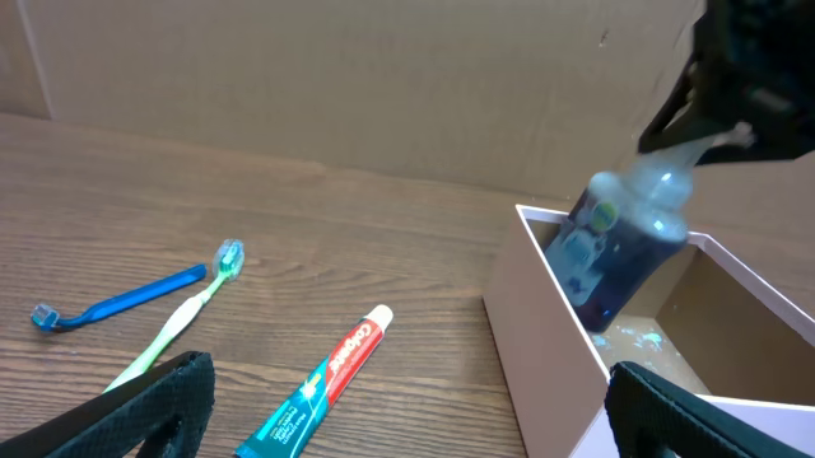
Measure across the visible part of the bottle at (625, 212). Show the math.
Actual span ≈ 7.1 cm
Edges: (591, 180), (671, 255)
Span in pixels = √((671 - 591)² + (255 - 180)²) = 110 px
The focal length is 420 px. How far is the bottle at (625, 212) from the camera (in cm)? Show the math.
Depth = focal length · actual span / span in pixels = 420 · 7.1 / 110 = 27.1 cm
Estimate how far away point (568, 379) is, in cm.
22.6
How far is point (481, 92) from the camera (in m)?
0.55
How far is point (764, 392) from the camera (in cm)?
29.3
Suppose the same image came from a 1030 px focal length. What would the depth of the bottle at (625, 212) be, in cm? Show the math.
Depth = focal length · actual span / span in pixels = 1030 · 7.1 / 110 = 66.5 cm
